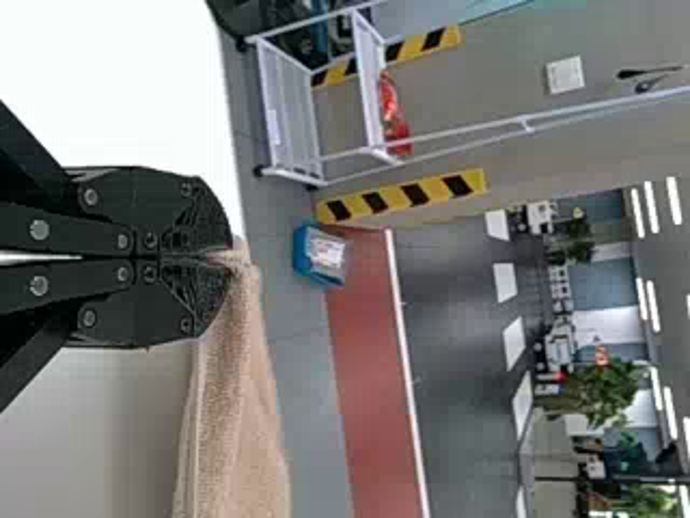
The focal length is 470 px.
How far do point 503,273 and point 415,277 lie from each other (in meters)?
3.924

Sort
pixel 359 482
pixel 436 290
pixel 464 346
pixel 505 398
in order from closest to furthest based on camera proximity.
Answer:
pixel 359 482 < pixel 436 290 < pixel 464 346 < pixel 505 398

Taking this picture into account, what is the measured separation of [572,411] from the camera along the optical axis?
7.585 m

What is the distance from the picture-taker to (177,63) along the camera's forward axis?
17.24 inches

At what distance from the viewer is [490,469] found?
4.536 metres

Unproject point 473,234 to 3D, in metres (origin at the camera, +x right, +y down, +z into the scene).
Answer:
(1.534, -0.296, 5.439)

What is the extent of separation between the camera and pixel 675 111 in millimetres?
1525

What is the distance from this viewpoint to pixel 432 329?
359.8 cm

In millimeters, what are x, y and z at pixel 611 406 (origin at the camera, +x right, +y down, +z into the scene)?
(4546, 2526, 7545)

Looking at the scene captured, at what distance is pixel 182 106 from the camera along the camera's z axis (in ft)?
1.431

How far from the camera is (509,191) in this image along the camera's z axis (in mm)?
1960

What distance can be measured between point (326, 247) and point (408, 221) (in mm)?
715

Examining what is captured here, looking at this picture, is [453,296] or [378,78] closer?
[378,78]

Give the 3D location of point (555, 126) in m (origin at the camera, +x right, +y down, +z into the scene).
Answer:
(0.765, -0.482, 1.625)

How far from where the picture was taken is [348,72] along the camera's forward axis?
213.8cm

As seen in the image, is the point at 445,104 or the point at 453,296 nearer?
the point at 445,104

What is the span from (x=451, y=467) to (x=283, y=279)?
242.9cm

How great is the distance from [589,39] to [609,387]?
7861 millimetres

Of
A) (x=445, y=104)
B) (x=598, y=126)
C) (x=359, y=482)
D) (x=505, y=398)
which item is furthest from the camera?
(x=505, y=398)

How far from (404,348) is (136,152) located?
2.778 meters

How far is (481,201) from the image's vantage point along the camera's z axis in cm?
215.7

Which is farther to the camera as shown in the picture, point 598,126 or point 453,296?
point 453,296

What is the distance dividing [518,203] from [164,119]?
223.4cm
